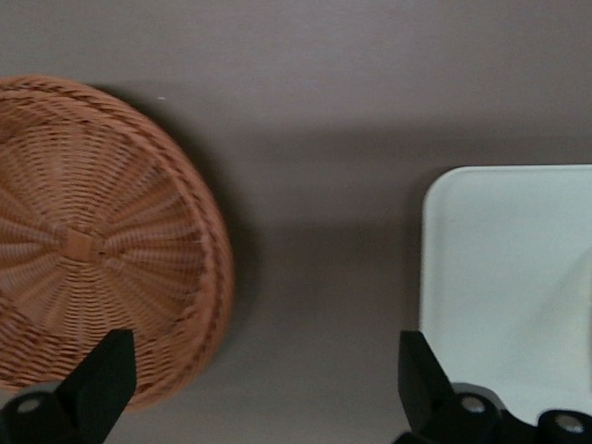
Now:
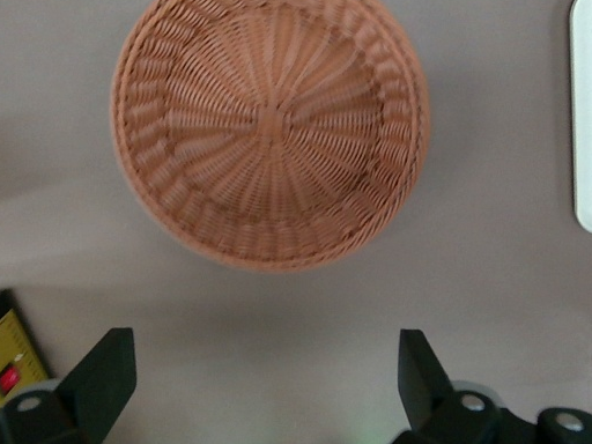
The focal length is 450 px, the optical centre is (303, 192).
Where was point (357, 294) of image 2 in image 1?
[170, 442]
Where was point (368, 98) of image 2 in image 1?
[189, 243]
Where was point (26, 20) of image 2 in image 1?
out of view
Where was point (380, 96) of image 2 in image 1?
[202, 243]
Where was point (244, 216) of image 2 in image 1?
[46, 335]
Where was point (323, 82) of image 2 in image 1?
[141, 215]
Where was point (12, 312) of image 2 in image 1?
out of view
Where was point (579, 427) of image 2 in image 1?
on the gripper
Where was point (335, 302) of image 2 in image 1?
out of view
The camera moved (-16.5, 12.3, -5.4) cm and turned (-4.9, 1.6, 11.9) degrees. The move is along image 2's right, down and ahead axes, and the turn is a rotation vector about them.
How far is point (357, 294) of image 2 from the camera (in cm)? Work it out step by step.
In image 1: (170, 442)
Lens distortion: small
With the camera's turn undone = (170, 442) rotated by (4.9, -1.6, -11.9) degrees = (211, 418)
Disparity in x = 211 - 357 = -146 px
Pixels from centre = 211 - 303 = -92 px
Depth = (focal length × move right - pixels from centre × move ahead) / disparity = (450 × (-16.5) - (-92) × (-5.4)) / (-146) = (-7425 - 496.8) / (-146) = -7921.8 / (-146) = 54.3 cm
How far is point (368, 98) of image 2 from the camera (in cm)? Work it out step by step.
In image 1: (189, 243)
Lens distortion: small
With the camera's turn undone = (189, 243) rotated by (4.9, -1.6, -11.9) degrees = (186, 228)
Disparity in x = 186 - 368 = -182 px
Pixels from centre = 186 - 303 = -117 px
Depth = (focal length × move right - pixels from centre × move ahead) / disparity = (450 × (-16.5) - (-117) × (-5.4)) / (-182) = (-7425 - 631.8) / (-182) = -8056.8 / (-182) = 44.3 cm
